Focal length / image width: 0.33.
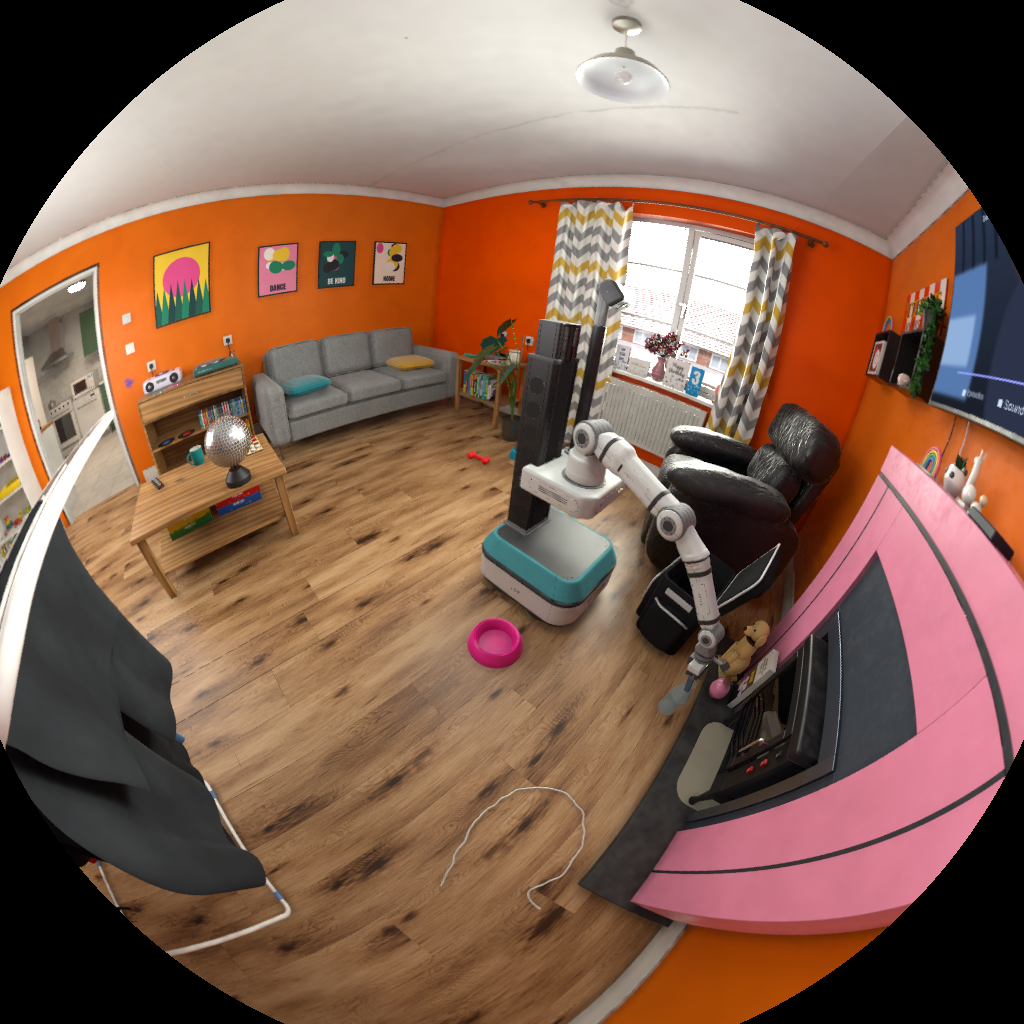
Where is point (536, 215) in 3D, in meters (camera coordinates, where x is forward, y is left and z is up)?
(2.171, -0.217, 2.621)

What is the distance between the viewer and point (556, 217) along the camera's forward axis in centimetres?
208.0

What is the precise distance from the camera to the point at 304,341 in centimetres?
235.3

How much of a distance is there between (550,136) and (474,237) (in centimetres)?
172.3

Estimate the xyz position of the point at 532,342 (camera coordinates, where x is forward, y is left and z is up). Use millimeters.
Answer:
(2816, -187, 1547)

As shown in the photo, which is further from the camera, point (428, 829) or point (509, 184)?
point (509, 184)

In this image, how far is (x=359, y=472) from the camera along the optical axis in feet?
7.159

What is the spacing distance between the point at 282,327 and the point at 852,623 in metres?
4.025

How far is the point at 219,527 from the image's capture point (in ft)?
4.387

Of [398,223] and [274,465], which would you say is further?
[398,223]

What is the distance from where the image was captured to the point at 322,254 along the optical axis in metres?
2.139

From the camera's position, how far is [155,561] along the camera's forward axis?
0.942 meters

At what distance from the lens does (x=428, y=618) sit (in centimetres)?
132.4

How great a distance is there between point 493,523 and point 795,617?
156.9 centimetres

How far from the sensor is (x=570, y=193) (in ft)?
6.187

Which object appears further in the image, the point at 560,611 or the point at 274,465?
the point at 274,465

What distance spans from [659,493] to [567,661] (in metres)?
0.745

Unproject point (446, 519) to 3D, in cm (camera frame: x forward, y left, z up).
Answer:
(187.2, 36.8, -4.2)

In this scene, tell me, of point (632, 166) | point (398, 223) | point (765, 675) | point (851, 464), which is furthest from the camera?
point (398, 223)

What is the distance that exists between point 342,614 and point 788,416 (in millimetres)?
2384

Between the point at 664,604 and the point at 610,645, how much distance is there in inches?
11.28

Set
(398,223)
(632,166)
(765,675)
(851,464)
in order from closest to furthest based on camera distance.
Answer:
1. (765,675)
2. (851,464)
3. (632,166)
4. (398,223)

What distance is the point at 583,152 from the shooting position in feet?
4.241
